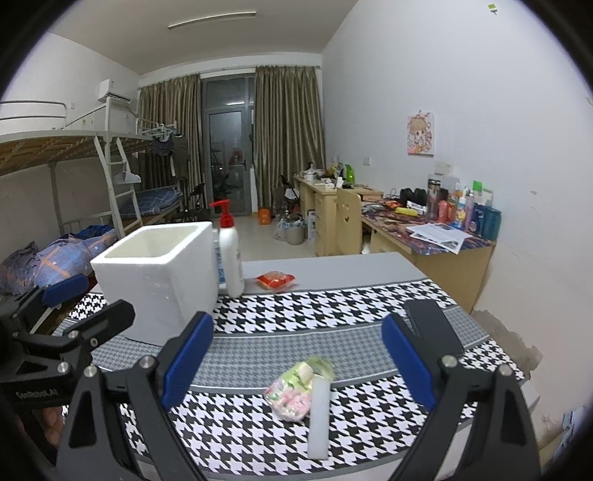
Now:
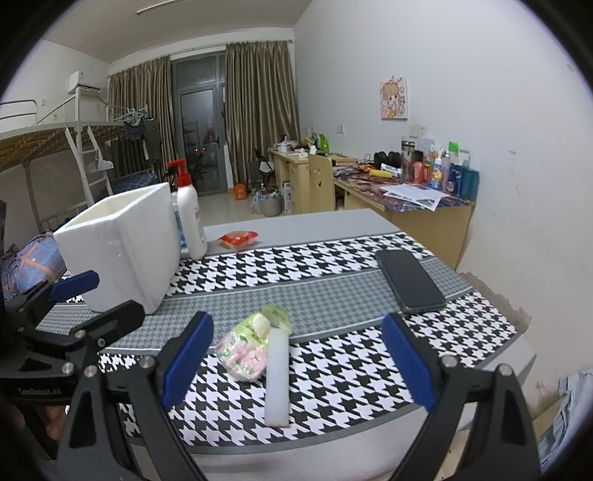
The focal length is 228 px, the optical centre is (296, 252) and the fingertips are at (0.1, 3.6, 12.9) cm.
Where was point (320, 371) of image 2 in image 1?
[354, 413]
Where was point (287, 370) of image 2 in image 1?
[328, 412]
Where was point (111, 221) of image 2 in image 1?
[160, 265]
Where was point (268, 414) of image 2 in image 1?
[311, 449]
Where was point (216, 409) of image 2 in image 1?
[262, 444]
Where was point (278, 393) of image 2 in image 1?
[320, 432]
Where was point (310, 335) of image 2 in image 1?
[346, 381]
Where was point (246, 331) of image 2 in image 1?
[293, 378]
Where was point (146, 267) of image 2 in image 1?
[191, 308]
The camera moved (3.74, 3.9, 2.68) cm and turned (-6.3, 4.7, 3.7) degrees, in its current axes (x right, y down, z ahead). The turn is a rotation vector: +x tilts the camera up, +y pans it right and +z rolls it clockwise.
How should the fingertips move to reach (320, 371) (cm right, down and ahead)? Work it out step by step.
In image 1: (354, 413)
Lens distortion: too large to triangulate
Depth by eye ≈ 21.2 cm
Right of the camera ≈ 2.5 cm
Down from the camera ≈ 12.4 cm
Offset = (right, down, depth) - fingertips = (2.5, 12.4, 21.2) - (0.1, 3.6, 12.9) = (2.4, 8.8, 8.3) cm
Would closing now pinch that exact spot? no
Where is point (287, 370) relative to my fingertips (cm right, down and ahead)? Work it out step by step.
In image 1: (328, 412)
Lens distortion: too large to triangulate
Depth by eye ≈ 20.1 cm
Right of the camera ≈ -0.9 cm
Down from the camera ≈ 11.6 cm
Offset = (right, down, depth) - fingertips = (-0.9, 11.6, 20.1) - (0.1, 3.6, 12.9) = (-1.0, 8.0, 7.2) cm
Would closing now pinch that exact spot? no
